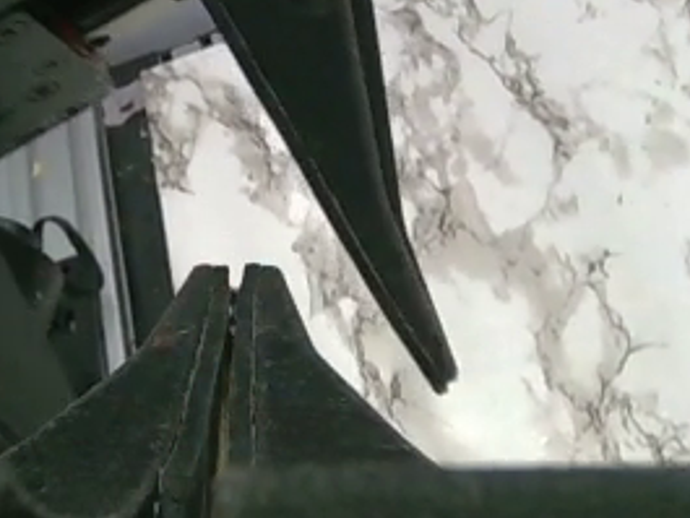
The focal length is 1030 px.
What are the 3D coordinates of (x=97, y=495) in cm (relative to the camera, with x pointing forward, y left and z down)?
(7.2, 1.7, 1.6)

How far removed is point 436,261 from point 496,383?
76mm

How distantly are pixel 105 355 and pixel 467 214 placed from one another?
0.687 feet

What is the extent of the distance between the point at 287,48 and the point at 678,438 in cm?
37.0

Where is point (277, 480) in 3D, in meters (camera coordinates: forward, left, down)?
(0.035, 0.002, 0.007)

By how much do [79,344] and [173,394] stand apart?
0.479 metres

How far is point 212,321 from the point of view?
0.382 feet

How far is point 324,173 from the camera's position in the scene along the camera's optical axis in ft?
0.490

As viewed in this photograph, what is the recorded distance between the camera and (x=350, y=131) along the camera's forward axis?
0.147m

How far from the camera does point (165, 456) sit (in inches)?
3.20

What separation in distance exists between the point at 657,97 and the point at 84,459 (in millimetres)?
524

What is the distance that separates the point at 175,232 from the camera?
1.936 feet

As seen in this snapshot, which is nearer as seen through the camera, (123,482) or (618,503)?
(618,503)

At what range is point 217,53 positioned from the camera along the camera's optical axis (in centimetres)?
66.4

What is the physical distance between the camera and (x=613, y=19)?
23.48 inches

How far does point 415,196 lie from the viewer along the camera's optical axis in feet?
1.846

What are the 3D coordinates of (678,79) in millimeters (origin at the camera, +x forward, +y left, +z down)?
(561, -181, -98)

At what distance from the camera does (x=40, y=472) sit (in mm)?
77

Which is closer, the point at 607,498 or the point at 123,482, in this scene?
the point at 607,498
